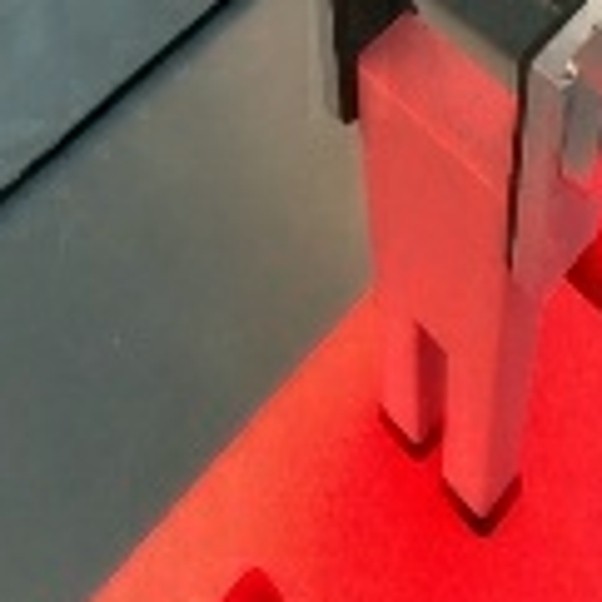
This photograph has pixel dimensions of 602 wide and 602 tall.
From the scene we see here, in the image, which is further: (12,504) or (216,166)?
(216,166)

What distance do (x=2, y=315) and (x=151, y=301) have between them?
60 millimetres

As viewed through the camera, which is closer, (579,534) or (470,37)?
(579,534)

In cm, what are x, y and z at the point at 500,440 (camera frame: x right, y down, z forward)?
(4.8, 2.5, 18.1)

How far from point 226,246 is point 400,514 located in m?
0.14

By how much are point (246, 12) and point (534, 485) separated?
242 millimetres

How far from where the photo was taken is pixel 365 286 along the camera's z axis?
0.30 metres

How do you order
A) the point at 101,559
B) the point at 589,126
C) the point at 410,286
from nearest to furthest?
1. the point at 589,126
2. the point at 410,286
3. the point at 101,559

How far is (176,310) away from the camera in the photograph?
31.4cm

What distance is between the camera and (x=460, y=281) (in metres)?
0.15

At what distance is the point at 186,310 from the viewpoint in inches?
12.32

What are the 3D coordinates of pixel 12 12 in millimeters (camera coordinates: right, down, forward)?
(-121, -92, 352)

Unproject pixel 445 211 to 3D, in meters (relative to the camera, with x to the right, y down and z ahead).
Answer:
(0.027, -0.013, 0.143)

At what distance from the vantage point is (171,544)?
0.719 ft

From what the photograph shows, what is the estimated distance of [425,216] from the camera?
14.9cm

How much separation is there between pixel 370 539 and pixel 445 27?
0.707ft

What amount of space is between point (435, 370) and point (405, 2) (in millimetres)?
80

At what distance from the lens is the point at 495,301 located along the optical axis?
0.14 m

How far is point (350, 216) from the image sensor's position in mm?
319

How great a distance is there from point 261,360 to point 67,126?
0.13 m

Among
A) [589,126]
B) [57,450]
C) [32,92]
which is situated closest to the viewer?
[589,126]

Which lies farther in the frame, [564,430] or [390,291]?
[564,430]

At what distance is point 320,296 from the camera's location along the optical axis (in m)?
0.30
